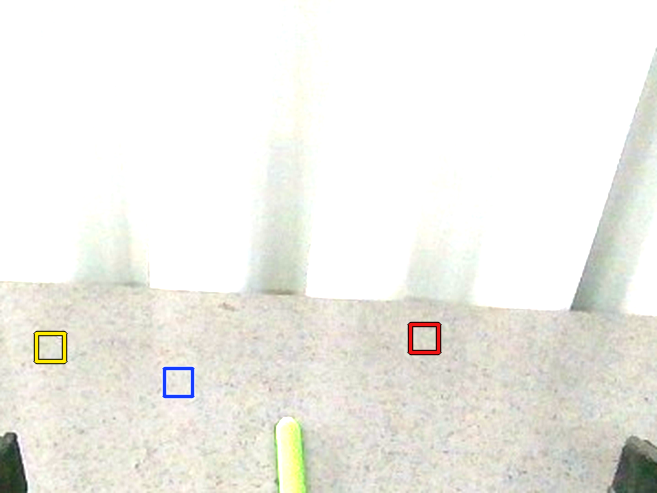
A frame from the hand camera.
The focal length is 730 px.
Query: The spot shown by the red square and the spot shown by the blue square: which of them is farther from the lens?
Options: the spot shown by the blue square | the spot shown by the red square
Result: the spot shown by the red square
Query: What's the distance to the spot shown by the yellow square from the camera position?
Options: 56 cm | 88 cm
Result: 56 cm
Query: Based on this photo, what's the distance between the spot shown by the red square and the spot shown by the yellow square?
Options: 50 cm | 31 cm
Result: 31 cm
